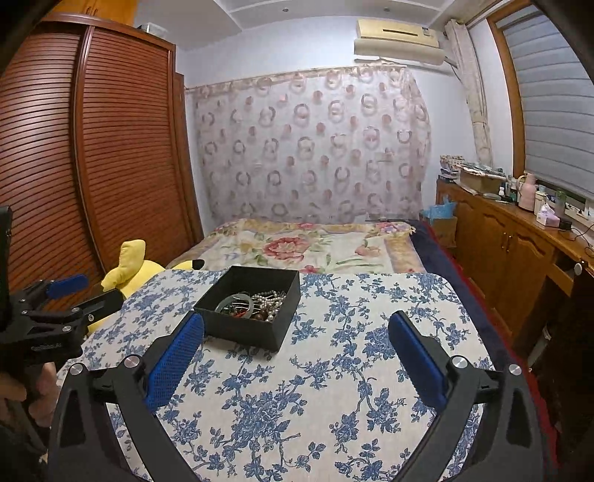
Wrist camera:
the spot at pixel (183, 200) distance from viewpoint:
1.3 m
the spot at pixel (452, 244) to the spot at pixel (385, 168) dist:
0.9 m
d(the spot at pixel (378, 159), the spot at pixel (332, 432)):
2.1 m
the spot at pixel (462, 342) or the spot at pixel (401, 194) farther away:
The spot at pixel (401, 194)
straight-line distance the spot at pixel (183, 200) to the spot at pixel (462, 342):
1.5 m
